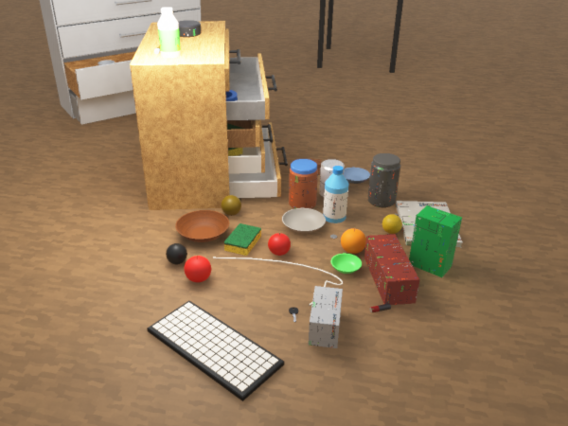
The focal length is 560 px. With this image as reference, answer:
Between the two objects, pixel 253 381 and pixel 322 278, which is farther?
pixel 322 278

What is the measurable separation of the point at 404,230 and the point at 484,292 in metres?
0.297

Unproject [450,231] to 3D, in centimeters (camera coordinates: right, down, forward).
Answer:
(40.8, 4.6, 139.4)

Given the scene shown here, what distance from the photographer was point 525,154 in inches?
83.16

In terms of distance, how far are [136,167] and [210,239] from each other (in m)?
0.593

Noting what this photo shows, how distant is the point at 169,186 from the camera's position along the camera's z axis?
5.558ft

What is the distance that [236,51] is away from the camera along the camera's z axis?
5.929 feet

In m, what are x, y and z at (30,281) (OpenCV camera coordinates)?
(-0.654, 0.177, 1.419)

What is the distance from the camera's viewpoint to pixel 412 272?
136.3cm

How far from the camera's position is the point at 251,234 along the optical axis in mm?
1572

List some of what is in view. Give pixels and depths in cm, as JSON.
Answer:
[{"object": "bottle", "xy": [168, 34], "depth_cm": 152.8}, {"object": "bowl", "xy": [202, 225], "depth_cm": 165.3}, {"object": "box", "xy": [434, 240], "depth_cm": 143.2}]

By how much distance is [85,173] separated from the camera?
1.935 metres

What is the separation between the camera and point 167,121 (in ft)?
5.205

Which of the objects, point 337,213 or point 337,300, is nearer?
point 337,300

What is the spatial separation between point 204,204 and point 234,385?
28.89 inches

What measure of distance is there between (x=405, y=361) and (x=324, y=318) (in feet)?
0.642

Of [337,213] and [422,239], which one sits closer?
[422,239]

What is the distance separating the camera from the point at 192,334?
48.98 inches
